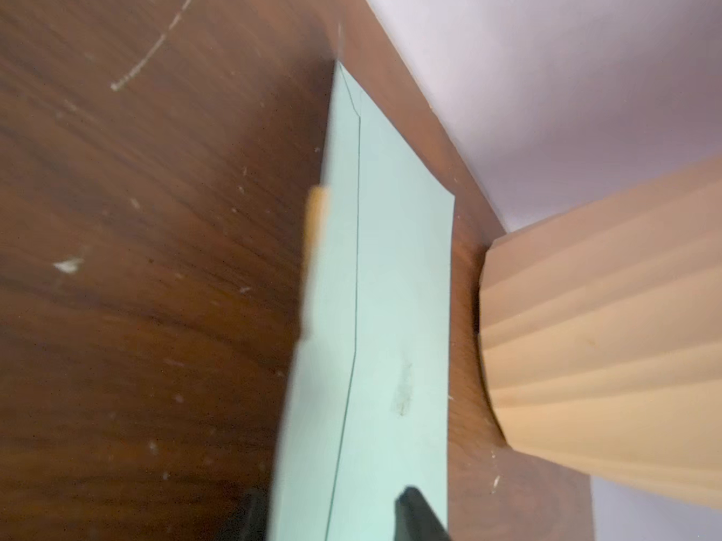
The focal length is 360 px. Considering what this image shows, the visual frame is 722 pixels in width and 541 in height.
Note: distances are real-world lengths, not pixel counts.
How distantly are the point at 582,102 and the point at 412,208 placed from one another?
13.9 centimetres

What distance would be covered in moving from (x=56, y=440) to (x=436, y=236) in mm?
185

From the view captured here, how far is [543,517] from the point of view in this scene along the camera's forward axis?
0.313 m

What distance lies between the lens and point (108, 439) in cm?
6.7

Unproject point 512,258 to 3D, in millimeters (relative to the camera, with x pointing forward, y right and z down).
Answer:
(241, 94, -6)

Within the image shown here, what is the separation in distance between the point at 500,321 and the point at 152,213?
20.1 centimetres

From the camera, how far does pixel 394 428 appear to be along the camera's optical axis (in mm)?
149

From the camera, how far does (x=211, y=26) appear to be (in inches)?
4.11

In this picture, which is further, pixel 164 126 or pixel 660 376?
pixel 660 376

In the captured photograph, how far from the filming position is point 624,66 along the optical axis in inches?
8.78

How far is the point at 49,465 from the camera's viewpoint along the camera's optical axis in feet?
0.193

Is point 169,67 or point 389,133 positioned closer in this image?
point 169,67

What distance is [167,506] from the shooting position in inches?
2.90

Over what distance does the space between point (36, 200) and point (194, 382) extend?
0.047 meters

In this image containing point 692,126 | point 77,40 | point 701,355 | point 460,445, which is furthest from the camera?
point 692,126

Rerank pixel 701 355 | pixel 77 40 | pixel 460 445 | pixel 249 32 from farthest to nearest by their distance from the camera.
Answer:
pixel 460 445, pixel 701 355, pixel 249 32, pixel 77 40

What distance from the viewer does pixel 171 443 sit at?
76 mm

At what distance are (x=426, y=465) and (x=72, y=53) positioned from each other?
180 mm

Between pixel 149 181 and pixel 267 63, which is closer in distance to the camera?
pixel 149 181

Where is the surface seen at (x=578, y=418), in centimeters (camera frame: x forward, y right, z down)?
(19.8, 11.2, 7.3)

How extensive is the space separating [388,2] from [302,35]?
0.272ft

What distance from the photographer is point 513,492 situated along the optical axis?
25.8 centimetres

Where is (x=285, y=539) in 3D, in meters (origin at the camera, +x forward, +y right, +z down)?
(0.097, -0.021, 0.071)
